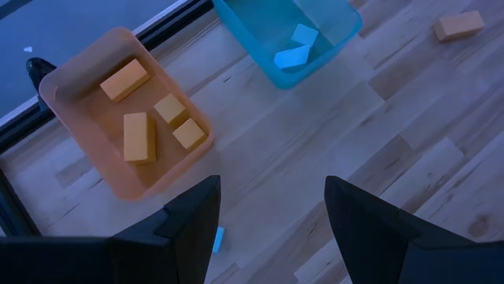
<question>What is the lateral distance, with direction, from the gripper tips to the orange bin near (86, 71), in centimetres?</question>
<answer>22.7cm to the left.</answer>
